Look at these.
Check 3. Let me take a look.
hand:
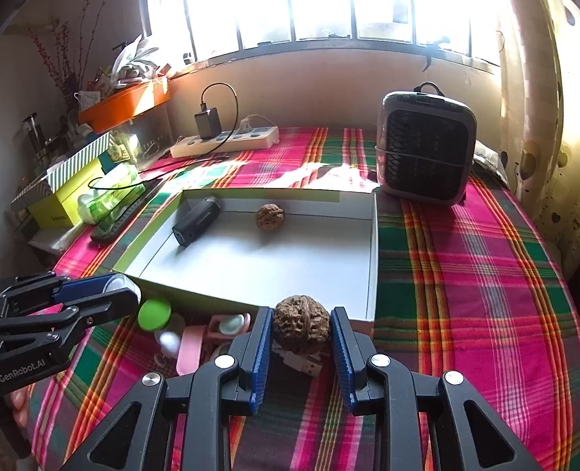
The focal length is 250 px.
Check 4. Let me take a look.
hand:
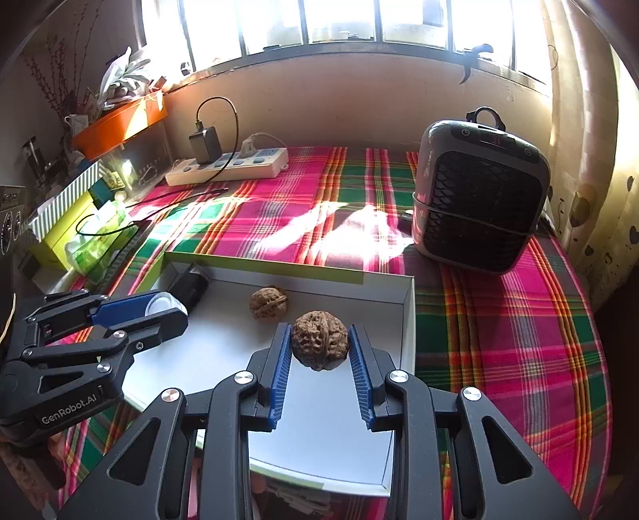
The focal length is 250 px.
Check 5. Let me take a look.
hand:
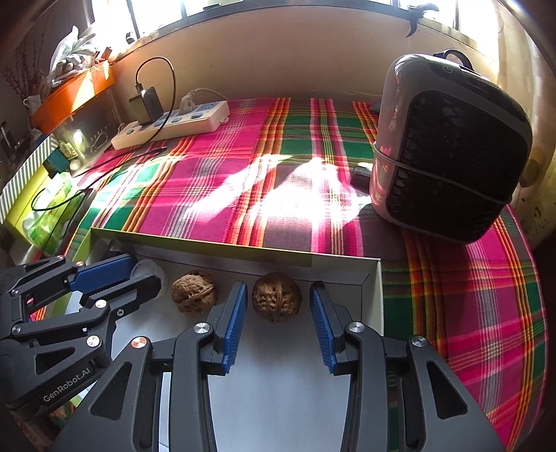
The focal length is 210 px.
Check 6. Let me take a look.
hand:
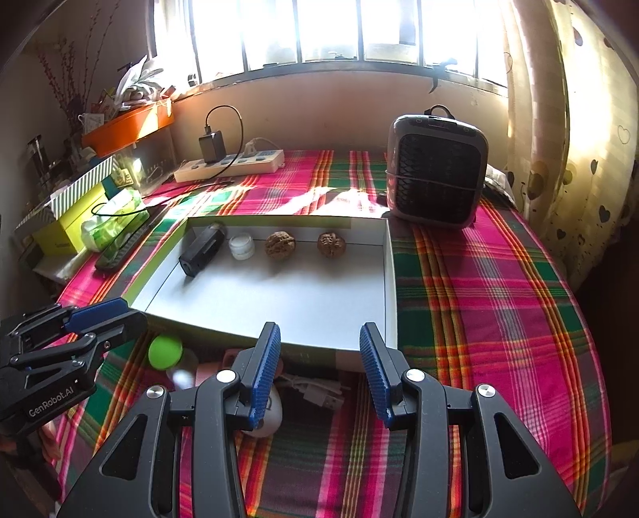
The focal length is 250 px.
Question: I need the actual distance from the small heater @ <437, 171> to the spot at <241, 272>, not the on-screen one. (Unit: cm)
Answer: 23.3cm

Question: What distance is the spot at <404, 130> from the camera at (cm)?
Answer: 21.8cm

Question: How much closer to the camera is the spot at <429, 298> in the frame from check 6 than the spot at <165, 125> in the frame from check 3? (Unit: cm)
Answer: 39.6cm

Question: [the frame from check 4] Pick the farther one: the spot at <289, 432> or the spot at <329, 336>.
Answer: The spot at <289, 432>

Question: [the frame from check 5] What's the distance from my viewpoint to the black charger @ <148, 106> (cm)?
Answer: 27.7cm

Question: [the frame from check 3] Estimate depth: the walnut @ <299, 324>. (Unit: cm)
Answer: 10.3cm

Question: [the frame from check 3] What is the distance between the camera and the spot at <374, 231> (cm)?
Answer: 20.5cm

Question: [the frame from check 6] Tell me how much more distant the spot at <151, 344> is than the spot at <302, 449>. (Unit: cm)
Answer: 2.8cm

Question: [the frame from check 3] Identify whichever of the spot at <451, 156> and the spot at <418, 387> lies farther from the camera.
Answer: The spot at <451, 156>

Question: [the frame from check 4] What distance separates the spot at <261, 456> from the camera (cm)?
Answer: 12.4cm

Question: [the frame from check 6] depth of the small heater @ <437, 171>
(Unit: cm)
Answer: 22.7cm

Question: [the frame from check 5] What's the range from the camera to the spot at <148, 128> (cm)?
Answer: 29.0cm

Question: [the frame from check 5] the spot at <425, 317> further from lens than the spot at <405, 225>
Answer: No

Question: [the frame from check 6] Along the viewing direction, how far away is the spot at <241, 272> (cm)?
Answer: 24.4cm

